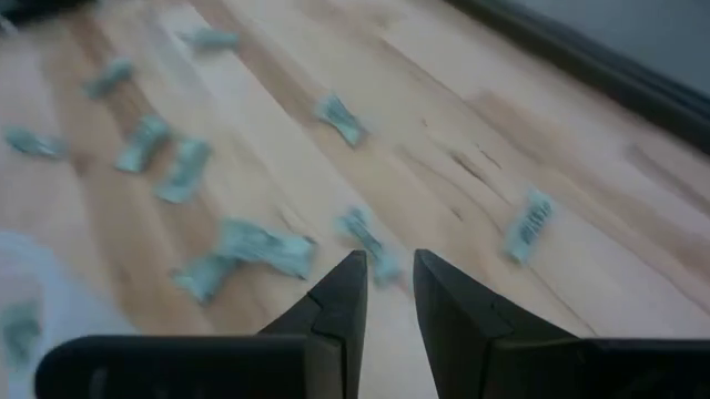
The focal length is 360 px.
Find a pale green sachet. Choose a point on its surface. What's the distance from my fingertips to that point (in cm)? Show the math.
Where the fingertips would meet: pixel (392, 263), depth ~ 10.9 cm
Pale green sachet: pixel (175, 188), depth ~ 27.7 cm
Forward = object depth - fingertip depth = 27.7 - 10.9 = 16.8 cm
Right of the fingertips ~ -15.1 cm
Down from the fingertips ~ -2.9 cm
Straight-line distance = sqrt(forward**2 + right**2 + down**2) = sqrt(16.8**2 + (-15.1)**2 + (-2.9)**2) = 22.8 cm
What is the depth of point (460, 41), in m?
0.360
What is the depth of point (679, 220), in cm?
24.1
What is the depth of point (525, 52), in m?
0.344
